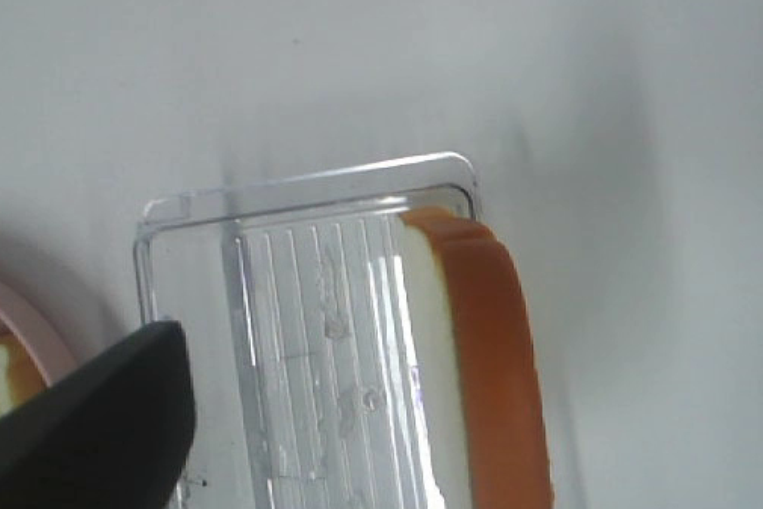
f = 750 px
Question: How much more must the gripper move forward for its fingers to be level with the bread at 14,376 (cm)? Roughly is fine.
Answer: 18 cm

Question: Does the robot need to move its hand up or down, as its camera sees things, to point at the bread at 14,376?
Answer: Down

Question: Which way to the bread at 14,376 from the tool tip, left or right?
Answer: Left

